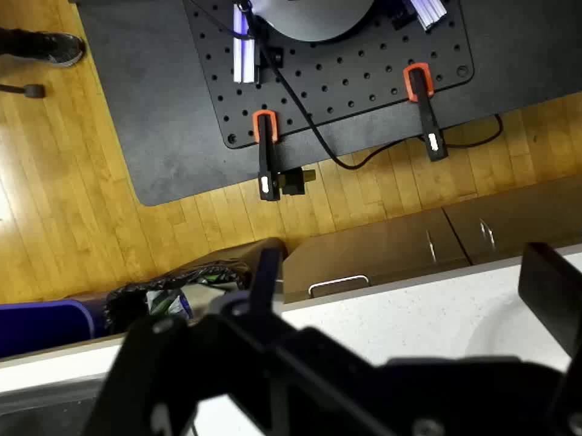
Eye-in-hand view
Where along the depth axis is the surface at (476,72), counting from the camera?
0.511 meters
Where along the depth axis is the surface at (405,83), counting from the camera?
0.517 meters
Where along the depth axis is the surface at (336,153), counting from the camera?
0.567 meters
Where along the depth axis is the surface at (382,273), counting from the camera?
0.763 meters
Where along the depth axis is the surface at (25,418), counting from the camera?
0.859 meters
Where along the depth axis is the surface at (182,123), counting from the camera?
0.618 meters
